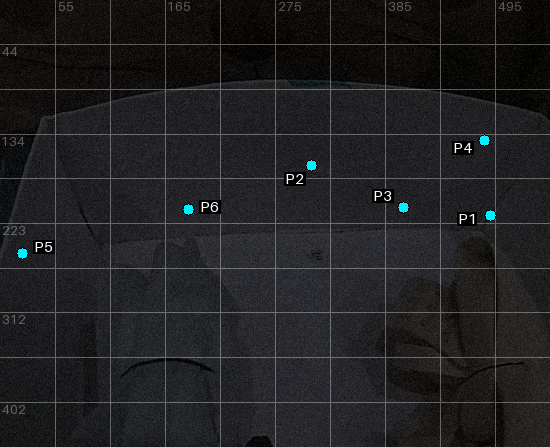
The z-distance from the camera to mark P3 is 11 inches.
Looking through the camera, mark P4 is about 10 inches away.
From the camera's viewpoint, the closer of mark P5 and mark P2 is mark P5.
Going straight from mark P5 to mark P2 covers 6 inches.
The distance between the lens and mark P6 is 10 inches.
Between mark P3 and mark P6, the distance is 6 inches.
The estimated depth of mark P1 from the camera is 12 inches.
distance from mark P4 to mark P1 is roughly 3 inches
